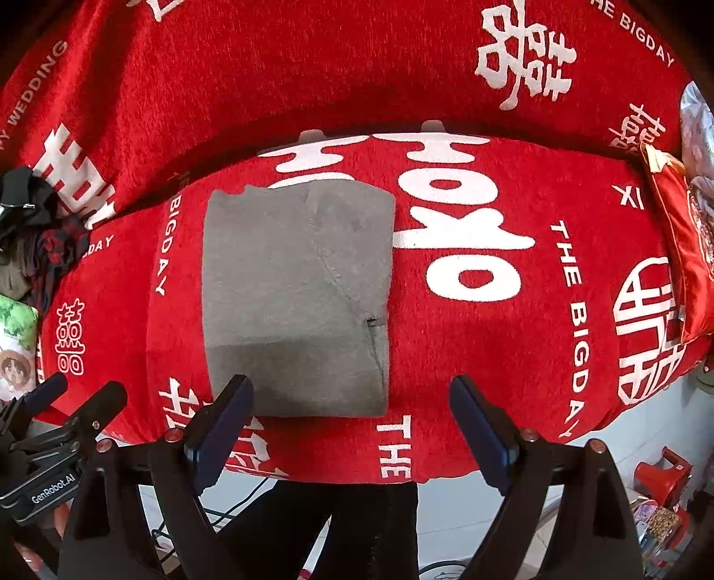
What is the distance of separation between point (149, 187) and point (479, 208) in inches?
22.31

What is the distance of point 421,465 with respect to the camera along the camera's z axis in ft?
0.933

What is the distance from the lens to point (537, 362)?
0.840 feet

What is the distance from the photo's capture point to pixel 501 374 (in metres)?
0.263

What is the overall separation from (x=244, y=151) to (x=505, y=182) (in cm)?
40.2

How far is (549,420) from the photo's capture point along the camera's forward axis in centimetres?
24.2

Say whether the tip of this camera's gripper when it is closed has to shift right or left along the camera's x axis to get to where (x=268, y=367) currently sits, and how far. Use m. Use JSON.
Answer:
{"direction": "left", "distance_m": 0.095}

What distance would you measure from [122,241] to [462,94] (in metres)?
0.669

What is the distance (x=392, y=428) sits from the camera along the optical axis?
0.924ft

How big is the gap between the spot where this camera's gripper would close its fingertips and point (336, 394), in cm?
15.6

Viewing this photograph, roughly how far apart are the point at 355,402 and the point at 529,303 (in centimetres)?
22.2

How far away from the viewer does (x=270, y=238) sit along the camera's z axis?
30.9cm

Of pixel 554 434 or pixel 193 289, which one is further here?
pixel 193 289

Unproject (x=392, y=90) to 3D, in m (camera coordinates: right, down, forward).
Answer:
(0.050, -0.270, 0.273)

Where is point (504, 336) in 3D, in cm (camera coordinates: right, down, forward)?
(16.6, 3.8, 26.8)

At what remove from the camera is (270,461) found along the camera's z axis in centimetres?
32.0

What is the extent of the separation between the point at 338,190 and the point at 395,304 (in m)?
0.148

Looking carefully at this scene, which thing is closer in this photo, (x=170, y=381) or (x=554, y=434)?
(x=554, y=434)

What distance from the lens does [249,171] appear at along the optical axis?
0.390m

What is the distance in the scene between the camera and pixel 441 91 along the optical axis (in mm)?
266

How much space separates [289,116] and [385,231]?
22.6 cm

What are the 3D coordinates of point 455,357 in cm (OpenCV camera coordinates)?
(10.9, 6.0, 27.6)

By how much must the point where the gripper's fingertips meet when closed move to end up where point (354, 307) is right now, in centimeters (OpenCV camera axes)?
(-0.1, -3.1, 14.6)

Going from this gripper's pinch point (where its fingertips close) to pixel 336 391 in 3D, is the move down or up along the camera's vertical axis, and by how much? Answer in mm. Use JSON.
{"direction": "down", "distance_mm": 55}
